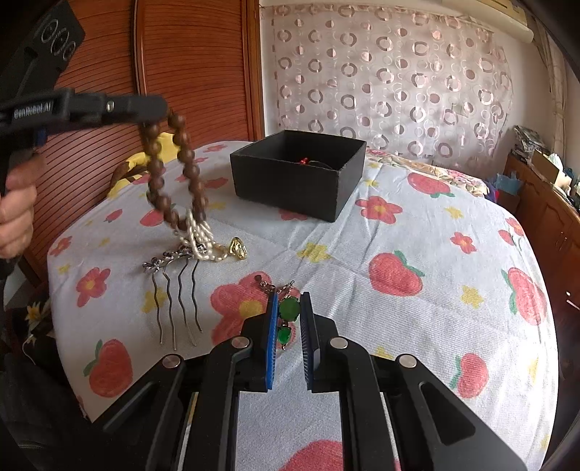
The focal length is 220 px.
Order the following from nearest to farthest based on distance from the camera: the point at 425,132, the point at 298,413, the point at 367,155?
the point at 298,413 < the point at 367,155 < the point at 425,132

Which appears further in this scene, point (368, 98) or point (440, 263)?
point (368, 98)

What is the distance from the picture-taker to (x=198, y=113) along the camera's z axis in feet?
2.946

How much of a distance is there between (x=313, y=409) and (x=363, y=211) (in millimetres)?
201

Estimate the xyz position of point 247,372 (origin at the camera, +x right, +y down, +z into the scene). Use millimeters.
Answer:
(-15, 45, 69)

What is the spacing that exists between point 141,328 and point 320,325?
5.32 inches

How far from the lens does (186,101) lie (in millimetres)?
804

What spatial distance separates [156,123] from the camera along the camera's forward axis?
113 millimetres

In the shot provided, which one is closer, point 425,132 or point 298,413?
point 298,413

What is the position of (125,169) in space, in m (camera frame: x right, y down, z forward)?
(-0.513, -0.237, 0.536)

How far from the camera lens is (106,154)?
0.592 meters

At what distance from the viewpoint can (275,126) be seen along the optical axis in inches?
85.05

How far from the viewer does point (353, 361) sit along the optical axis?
66 millimetres

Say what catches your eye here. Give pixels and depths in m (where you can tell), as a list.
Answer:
- bedspread [417, 232]: 0.207 m
- green pendant [289, 315]: 0.113 m
- wooden bead bracelet [174, 167]

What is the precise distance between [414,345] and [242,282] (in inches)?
5.24

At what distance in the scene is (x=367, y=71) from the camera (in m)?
1.409

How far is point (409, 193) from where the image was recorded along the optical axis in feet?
0.884
